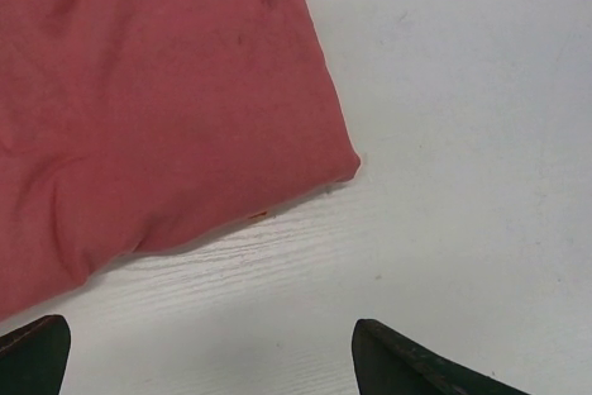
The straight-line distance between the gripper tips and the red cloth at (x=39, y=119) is 194 millimetres.
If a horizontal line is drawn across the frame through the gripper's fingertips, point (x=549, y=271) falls above it.
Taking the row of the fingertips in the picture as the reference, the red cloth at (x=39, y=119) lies above it.
